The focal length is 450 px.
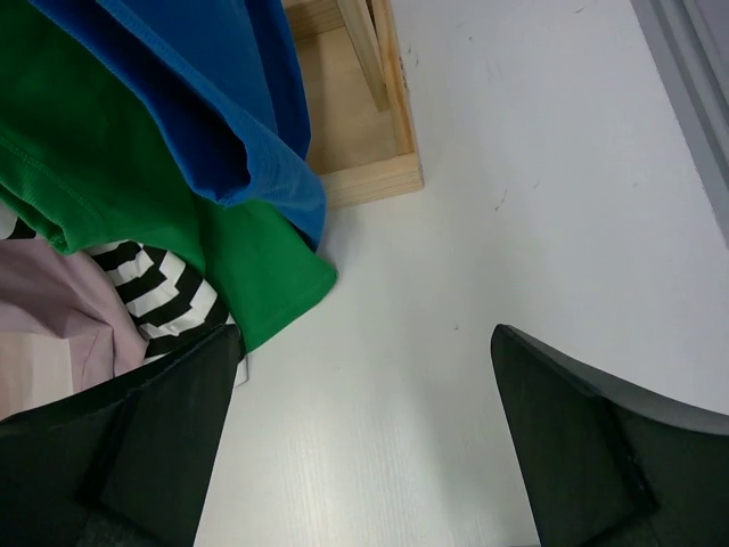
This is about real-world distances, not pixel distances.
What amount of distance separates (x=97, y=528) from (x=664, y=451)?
0.297 ft

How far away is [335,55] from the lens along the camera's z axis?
50.6 centimetres

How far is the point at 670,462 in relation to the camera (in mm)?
63

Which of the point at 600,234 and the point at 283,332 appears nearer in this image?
the point at 600,234

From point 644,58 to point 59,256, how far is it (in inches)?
23.21

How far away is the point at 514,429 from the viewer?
0.425 feet

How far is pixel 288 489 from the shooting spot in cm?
41.7

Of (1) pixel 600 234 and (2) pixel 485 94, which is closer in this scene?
(1) pixel 600 234

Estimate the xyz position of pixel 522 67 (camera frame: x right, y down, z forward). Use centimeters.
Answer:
(15.8, -21.7, 45.7)

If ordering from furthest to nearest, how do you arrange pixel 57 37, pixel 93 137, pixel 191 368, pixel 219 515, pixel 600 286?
pixel 219 515
pixel 600 286
pixel 93 137
pixel 57 37
pixel 191 368

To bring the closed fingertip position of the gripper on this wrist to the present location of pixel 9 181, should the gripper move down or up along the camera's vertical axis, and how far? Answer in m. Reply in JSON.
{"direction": "up", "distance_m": 0.072}

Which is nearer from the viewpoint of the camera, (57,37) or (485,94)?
(57,37)

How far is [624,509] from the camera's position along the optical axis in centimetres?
7.4

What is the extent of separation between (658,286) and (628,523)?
375 mm

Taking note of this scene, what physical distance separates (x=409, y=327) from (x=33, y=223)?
0.979ft

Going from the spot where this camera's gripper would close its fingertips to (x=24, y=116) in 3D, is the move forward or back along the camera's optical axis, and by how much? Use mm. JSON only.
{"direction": "forward", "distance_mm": 103}

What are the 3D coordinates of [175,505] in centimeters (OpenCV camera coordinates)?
(-4.5, 5.2, 10.2)

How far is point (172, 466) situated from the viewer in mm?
101

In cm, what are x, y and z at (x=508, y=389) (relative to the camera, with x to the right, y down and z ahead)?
(4.2, 3.4, 13.5)

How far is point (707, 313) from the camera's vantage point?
37.1cm

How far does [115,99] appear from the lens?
0.306m

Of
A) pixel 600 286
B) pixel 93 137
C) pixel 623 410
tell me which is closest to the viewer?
pixel 623 410

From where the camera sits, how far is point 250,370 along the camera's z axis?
45.1cm

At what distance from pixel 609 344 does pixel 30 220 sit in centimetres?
43.4

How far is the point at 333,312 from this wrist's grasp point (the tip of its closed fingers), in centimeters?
29.7

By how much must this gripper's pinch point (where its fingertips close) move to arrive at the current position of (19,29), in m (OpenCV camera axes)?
(-0.188, -0.155, 0.091)

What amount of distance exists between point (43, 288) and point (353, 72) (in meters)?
0.380
